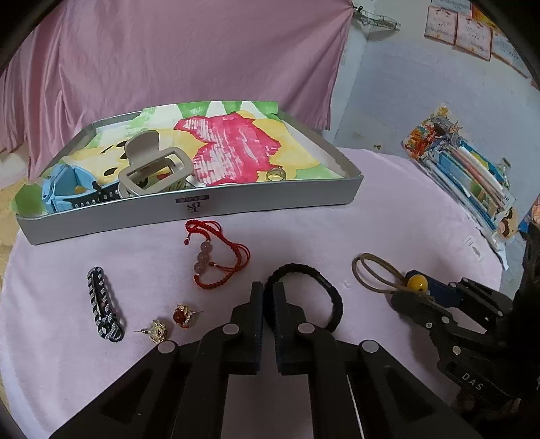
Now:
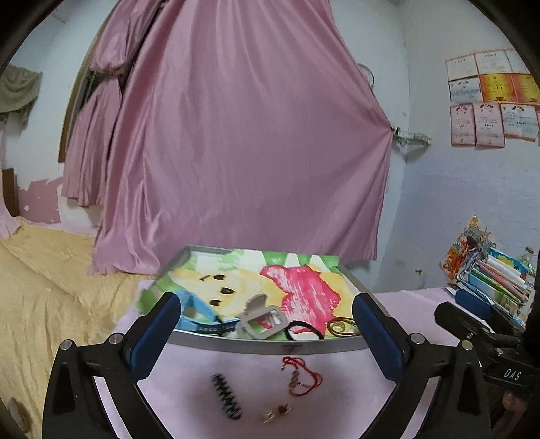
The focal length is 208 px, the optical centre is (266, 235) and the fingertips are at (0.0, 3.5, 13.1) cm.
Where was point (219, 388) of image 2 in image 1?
[92, 290]
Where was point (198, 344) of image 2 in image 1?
[73, 228]
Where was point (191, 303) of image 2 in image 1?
[77, 179]
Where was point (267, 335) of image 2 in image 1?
[159, 188]
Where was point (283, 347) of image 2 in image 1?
[183, 205]
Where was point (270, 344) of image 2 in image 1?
[159, 199]
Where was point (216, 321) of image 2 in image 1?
[93, 190]
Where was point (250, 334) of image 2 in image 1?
[127, 190]
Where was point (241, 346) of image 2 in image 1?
[119, 213]
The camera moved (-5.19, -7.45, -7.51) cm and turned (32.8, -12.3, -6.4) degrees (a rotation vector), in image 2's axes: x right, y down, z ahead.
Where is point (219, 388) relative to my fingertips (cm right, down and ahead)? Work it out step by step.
Same point in image 1: (92, 290)
Lens distortion: too large to triangulate
Estimated depth ~ 16.4 cm
Right of the camera ~ -4.8 cm
Down from the camera ~ 15.4 cm
Offset = (right, down, depth) - fingertips = (-4.8, 15.4, 16.4) - (0.0, 3.5, 13.1) = (-4.8, 11.9, 3.3) cm
Between the fingers? no
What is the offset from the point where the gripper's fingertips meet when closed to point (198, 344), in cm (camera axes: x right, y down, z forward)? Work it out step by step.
Same point in image 1: (73, 228)
Lens distortion: too large to triangulate
Estimated depth ~ 20.5 cm
Right of the camera ~ -7.8 cm
Down from the camera ~ 12.4 cm
Offset = (right, down, depth) - fingertips = (-7.8, 12.4, 20.5) - (0.0, 3.5, 13.1) = (-7.8, 8.9, 7.4) cm
Between the fingers? no
